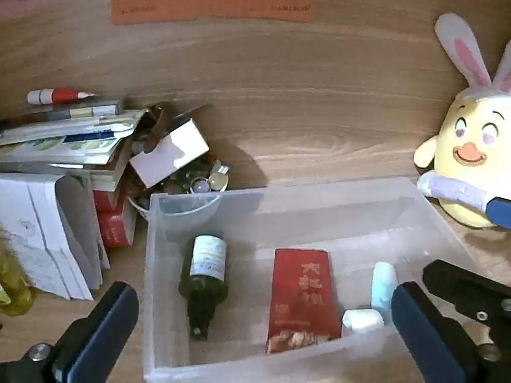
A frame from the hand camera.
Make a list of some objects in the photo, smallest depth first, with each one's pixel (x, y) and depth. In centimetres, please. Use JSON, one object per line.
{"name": "red packet", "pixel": [303, 313], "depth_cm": 24.5}
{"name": "dark green bottle", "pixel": [203, 285], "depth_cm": 24.5}
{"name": "red white marker", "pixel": [45, 96], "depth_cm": 27.6}
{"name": "light blue tube", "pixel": [384, 281], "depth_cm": 28.0}

